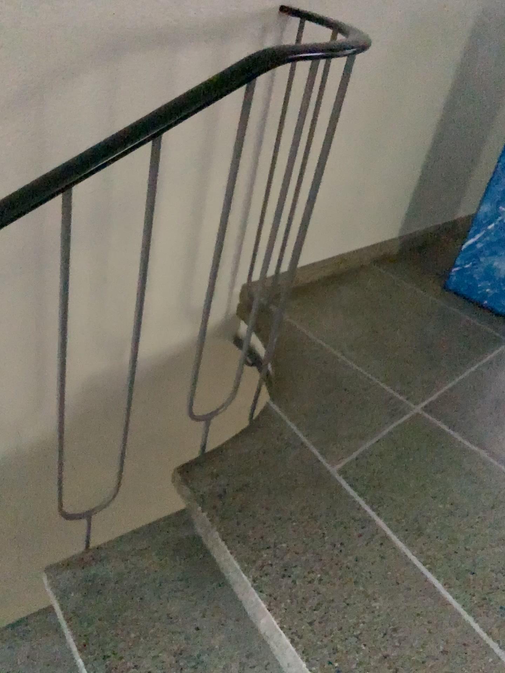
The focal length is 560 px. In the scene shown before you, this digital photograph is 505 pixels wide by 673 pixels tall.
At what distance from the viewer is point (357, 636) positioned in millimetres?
1077

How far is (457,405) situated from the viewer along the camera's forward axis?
1733 mm

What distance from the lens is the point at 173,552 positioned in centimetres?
133

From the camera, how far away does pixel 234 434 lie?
1523 millimetres

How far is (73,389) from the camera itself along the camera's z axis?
1647mm

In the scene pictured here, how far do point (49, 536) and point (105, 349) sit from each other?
28.6 inches

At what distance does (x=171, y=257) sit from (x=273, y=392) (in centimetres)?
50

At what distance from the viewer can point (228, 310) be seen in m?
2.00

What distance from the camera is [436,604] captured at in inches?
45.6

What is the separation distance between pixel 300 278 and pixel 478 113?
3.98 feet

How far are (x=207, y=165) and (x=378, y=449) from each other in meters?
0.91

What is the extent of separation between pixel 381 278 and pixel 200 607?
1.56m

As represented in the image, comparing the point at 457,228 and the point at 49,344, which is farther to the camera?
the point at 457,228

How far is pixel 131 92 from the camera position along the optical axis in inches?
50.5

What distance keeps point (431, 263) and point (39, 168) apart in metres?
1.92

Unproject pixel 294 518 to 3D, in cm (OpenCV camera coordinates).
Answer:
(10, 43, 127)

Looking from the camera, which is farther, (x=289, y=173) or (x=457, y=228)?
(x=457, y=228)

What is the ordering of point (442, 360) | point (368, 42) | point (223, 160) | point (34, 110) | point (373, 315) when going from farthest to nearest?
point (373, 315), point (442, 360), point (223, 160), point (368, 42), point (34, 110)

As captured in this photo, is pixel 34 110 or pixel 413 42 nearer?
pixel 34 110

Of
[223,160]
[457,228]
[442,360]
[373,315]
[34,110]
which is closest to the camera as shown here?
[34,110]

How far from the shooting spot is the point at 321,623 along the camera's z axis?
1.09m

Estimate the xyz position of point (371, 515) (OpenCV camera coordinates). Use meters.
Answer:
(0.28, 0.43, 1.32)

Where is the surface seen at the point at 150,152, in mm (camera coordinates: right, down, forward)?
(-166, -288, 919)
